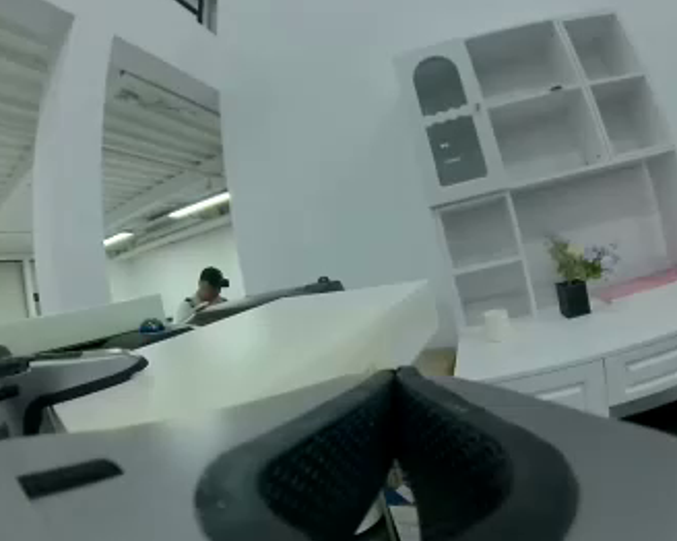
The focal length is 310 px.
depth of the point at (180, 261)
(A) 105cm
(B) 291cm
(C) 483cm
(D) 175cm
C
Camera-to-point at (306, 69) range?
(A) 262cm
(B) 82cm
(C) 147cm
C
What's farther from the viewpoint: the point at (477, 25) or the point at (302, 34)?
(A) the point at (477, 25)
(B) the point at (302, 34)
B
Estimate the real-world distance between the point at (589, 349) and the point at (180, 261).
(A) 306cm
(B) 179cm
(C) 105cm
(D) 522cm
D
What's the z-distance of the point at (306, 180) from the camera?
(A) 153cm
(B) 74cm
A
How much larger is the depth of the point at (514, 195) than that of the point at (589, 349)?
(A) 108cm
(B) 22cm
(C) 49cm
C
